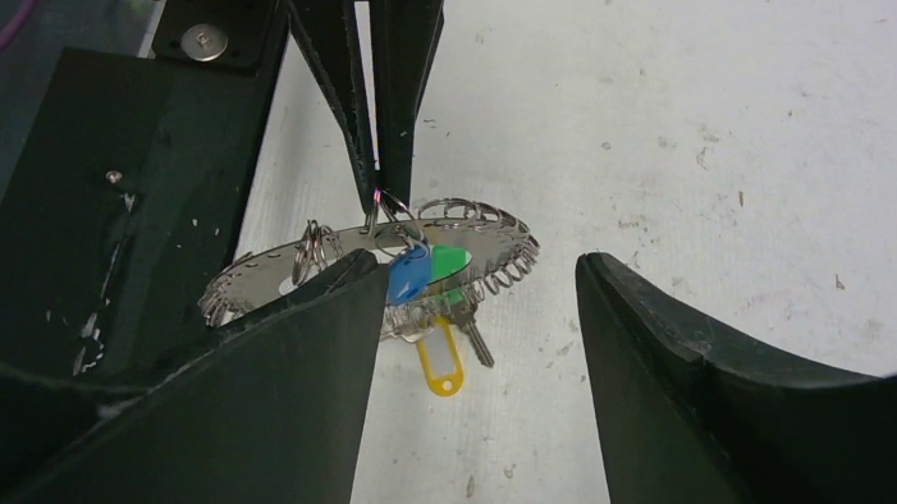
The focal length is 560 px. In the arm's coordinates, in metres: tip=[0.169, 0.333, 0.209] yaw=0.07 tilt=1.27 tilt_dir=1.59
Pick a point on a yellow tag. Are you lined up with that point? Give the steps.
Yellow tag: pixel (439, 356)
Spot straight below the gripper: (427, 356)
Gap right in the picture ≈ 0.007 m
Gap up in the picture ≈ 0.001 m
Picture right, in the arm's axes = (cos(yaw), sin(yaw)) = (cos(0.07), sin(0.07)) = (0.998, 0.070)
Picture up, in the arm's axes = (-sin(yaw), cos(yaw)) = (-0.070, 0.998)
Move = gap right × picture right + gap up × picture up = 0.007 × (0.998, 0.070) + 0.001 × (-0.070, 0.998) = (0.007, 0.001) m
Goal = tip + move = (0.169, 0.333) + (0.007, 0.001) = (0.176, 0.334) m
Length of the move = √(0.007² + 0.001²) = 0.007 m
Lined up (within 0.02 m)? 0.007 < 0.02, so yes
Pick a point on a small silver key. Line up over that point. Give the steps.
Small silver key: pixel (461, 311)
Spot straight below the gripper: (427, 356)
Gap right in the picture ≈ 0.019 m
Gap up in the picture ≈ 0.027 m
Picture right, in the arm's axes = (cos(yaw), sin(yaw)) = (cos(0.07), sin(0.07)) = (0.998, 0.070)
Picture up, in the arm's axes = (-sin(yaw), cos(yaw)) = (-0.070, 0.998)
Move = gap right × picture right + gap up × picture up = 0.019 × (0.998, 0.070) + 0.027 × (-0.070, 0.998) = (0.017, 0.028) m
Goal = tip + move = (0.169, 0.333) + (0.017, 0.028) = (0.186, 0.361) m
Length of the move = √(0.017² + 0.028²) = 0.033 m
Already lined up (within 0.02 m)? 0.033 ≥ 0.02, so no
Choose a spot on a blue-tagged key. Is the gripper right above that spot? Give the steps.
Blue-tagged key: pixel (412, 266)
Spot straight below the gripper: (427, 356)
Gap right in the picture ≈ -0.016 m
Gap up in the picture ≈ 0.017 m
Picture right, in the arm's axes = (cos(yaw), sin(yaw)) = (cos(0.07), sin(0.07)) = (0.998, 0.070)
Picture up, in the arm's axes = (-sin(yaw), cos(yaw)) = (-0.070, 0.998)
Move = gap right × picture right + gap up × picture up = -0.016 × (0.998, 0.070) + 0.017 × (-0.070, 0.998) = (-0.017, 0.016) m
Goal = tip + move = (0.169, 0.333) + (-0.017, 0.016) = (0.152, 0.349) m
Length of the move = √((-0.017)² + 0.016²) = 0.023 m
Lined up (within 0.02 m)? 0.023 ≥ 0.02, so no
